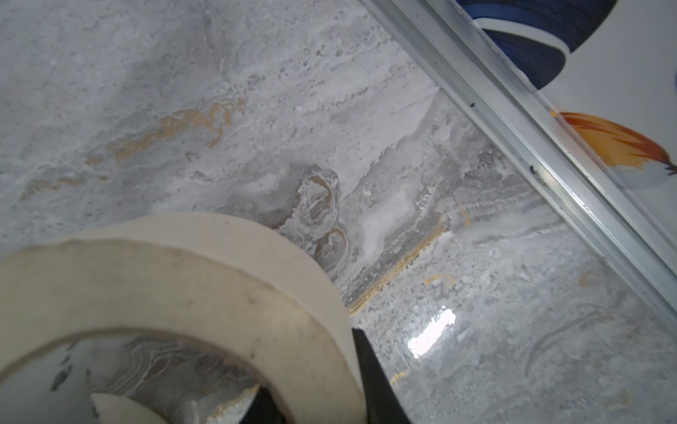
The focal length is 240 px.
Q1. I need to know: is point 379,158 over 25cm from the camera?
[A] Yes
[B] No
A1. [B]

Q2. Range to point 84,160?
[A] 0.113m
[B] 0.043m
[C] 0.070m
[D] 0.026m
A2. [A]

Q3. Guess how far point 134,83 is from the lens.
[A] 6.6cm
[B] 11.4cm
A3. [B]

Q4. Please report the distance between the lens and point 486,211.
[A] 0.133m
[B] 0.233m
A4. [A]

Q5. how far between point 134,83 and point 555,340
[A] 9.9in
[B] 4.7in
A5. [A]

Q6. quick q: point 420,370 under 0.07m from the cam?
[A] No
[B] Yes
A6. [A]

